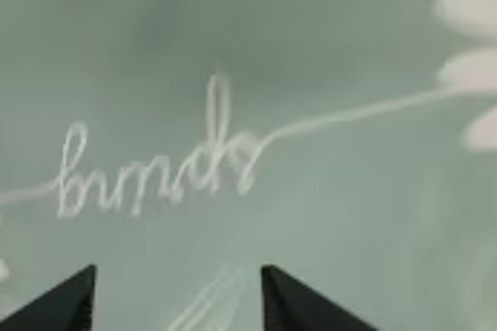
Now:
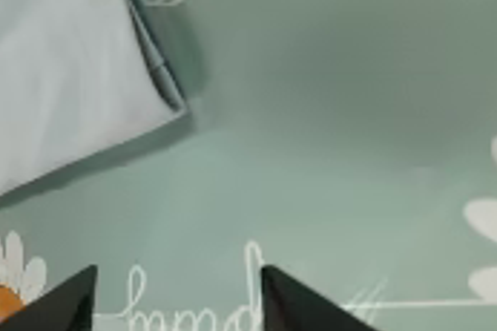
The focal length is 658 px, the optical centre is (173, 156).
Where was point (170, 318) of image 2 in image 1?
[113, 177]
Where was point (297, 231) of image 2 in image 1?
[272, 44]
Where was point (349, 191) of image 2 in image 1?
out of view
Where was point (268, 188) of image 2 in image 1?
out of view
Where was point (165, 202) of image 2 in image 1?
[122, 38]
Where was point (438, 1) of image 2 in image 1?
out of view
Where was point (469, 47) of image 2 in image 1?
out of view
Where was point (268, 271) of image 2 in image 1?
on the gripper
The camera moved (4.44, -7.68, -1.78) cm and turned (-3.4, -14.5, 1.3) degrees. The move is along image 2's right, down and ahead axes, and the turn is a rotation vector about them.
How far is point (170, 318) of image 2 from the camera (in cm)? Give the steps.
Match in image 1: (113, 177)
Lens distortion: small
Without the rotation = (113, 177) rotated by (3.4, 14.5, -1.3) degrees = (281, 137)
Parallax in y = 137 − 318 = -181 px
Pixels from centre = 137 − 156 = -19 px
Depth = (focal length × move down − pixels from centre × move ahead) / parallax = (658 × (-7.68) − (-19) × (-1.78)) / (-181) = (-5053.44 − 33.82) / (-181) = -5087.26 / (-181) = 28.1 cm
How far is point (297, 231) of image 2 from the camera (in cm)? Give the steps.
Match in image 1: (272, 44)
Lens distortion: small
Without the rotation = (272, 44) rotated by (3.4, 14.5, -1.3) degrees = (452, -11)
Parallax in y = -11 − 231 = -242 px
Pixels from centre = -11 − 156 = -167 px
Depth = (focal length × move down − pixels from centre × move ahead) / parallax = (658 × (-7.68) − (-167) × (-1.78)) / (-242) = (-5053.44 − 297.26) / (-242) = -5350.7 / (-242) = 22.1 cm
